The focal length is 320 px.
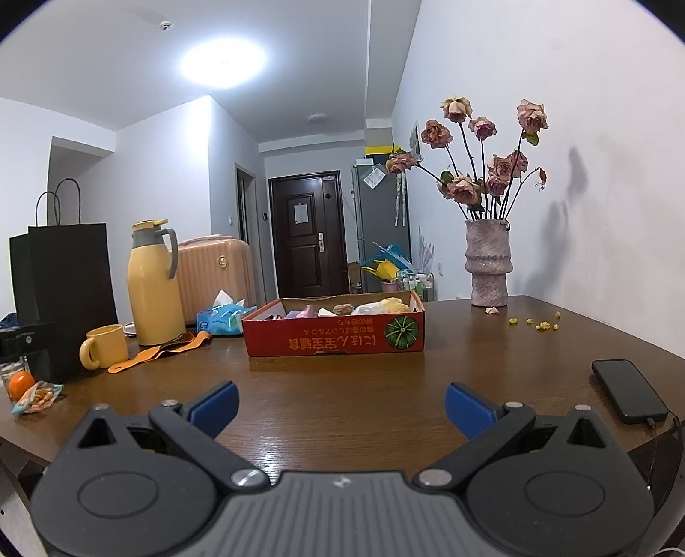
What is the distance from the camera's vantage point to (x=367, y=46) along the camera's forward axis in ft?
6.83

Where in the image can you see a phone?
(629, 390)

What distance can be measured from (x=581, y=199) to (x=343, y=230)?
179.75 inches

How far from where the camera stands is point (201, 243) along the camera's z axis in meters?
0.82

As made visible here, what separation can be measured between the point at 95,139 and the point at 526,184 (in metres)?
4.00

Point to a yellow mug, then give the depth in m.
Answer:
(105, 346), 0.529 m

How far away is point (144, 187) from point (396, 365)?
350.3 cm

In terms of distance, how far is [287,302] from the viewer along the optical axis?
773 mm

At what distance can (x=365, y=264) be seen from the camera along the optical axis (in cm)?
329.4

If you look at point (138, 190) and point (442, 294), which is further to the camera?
point (138, 190)

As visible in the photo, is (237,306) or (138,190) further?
(138,190)

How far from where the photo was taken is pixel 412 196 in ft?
9.60

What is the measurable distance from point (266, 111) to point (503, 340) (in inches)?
156.42

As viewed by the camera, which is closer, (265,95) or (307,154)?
(265,95)

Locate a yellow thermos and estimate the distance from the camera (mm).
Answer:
(154,283), 670 mm

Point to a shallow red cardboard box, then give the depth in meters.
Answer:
[334, 339], 0.545 meters

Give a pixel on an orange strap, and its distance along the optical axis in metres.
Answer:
[161,351], 0.610 metres

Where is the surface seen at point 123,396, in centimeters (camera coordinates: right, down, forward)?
(-35.4, 14.0, 40.7)

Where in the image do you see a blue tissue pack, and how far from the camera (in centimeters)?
(223,319), 72.1 centimeters

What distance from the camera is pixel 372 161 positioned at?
3.15 m

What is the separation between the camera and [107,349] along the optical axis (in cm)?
53.1

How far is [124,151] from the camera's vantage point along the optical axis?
270.3 cm

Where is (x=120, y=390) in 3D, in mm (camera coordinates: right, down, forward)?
(-377, 136, 427)
